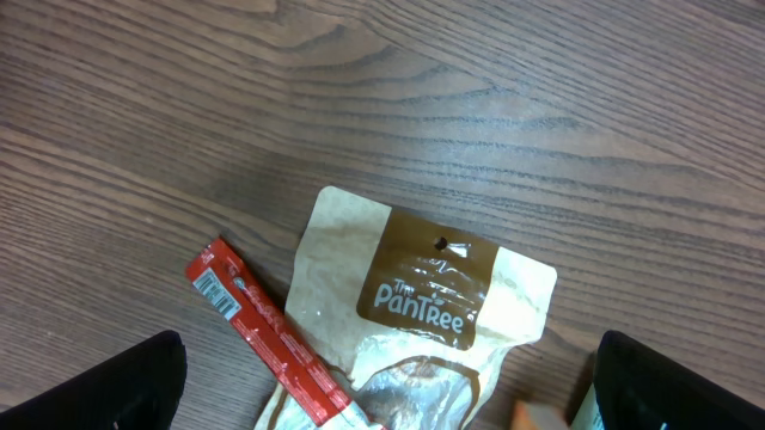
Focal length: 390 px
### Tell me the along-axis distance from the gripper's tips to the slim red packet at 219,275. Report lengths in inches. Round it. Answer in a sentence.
Depth-wise, along the approach, the slim red packet at 219,275 lies in front of the fingers by 5 inches.

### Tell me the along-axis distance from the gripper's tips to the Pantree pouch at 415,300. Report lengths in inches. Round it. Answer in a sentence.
Depth-wise, along the approach, the Pantree pouch at 415,300 lies in front of the fingers by 4 inches.

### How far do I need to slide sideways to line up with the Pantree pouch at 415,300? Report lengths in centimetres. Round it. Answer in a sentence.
The sideways correction needed to align the end effector with the Pantree pouch at 415,300 is 2 centimetres right.

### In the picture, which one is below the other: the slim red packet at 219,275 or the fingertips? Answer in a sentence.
In the picture, the fingertips are below the slim red packet at 219,275.

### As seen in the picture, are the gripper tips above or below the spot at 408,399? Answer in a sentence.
The gripper tips appear above the spot at 408,399 in the picture.

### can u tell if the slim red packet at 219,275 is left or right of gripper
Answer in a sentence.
From the hand's current position, the slim red packet at 219,275 is to the left.

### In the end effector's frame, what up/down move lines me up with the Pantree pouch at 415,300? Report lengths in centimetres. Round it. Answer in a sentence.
The up/down offset of the Pantree pouch at 415,300 from the tool axis, in the gripper's frame, is 7 centimetres down.

